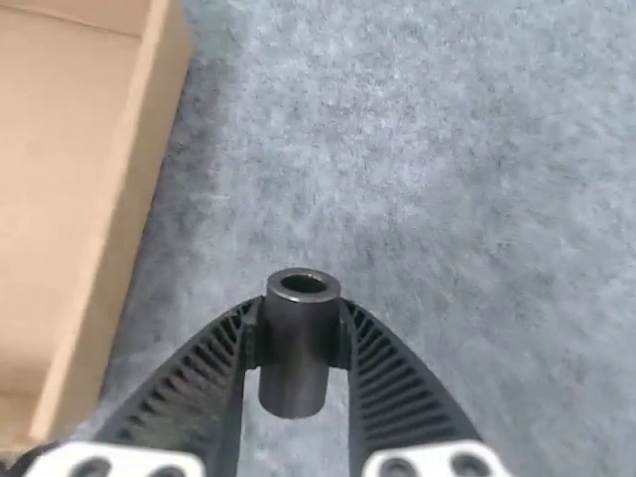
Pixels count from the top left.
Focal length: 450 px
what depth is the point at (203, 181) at 19.2 centimeters.
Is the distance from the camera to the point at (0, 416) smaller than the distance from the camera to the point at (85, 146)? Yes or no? Yes.
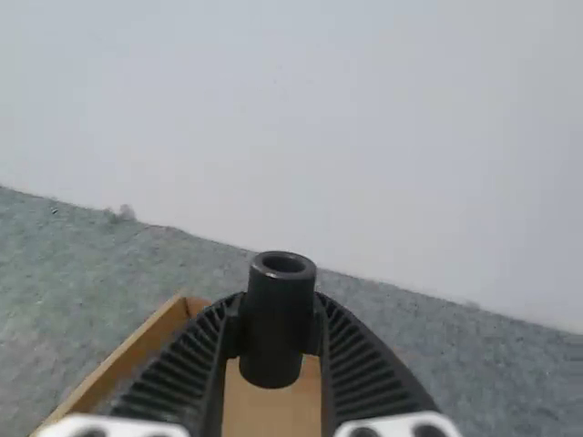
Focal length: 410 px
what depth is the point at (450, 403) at 26.2 centimeters.
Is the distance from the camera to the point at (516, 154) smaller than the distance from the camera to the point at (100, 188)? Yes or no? Yes.
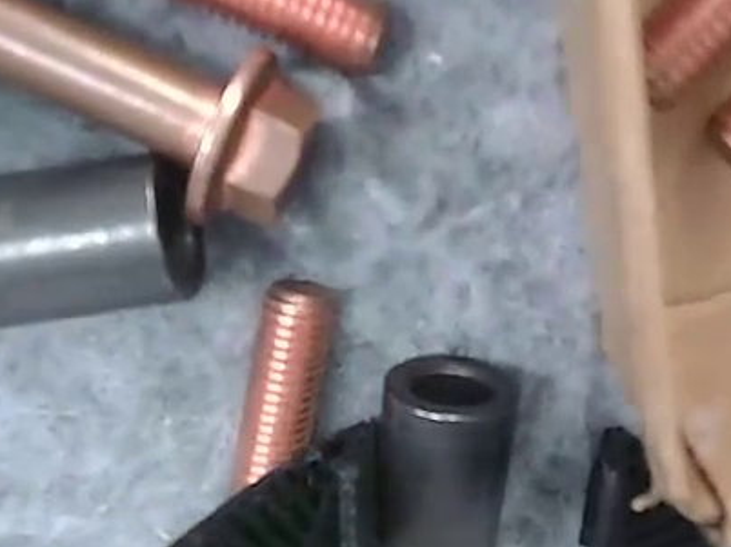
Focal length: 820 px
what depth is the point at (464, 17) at 10.3 centimeters.
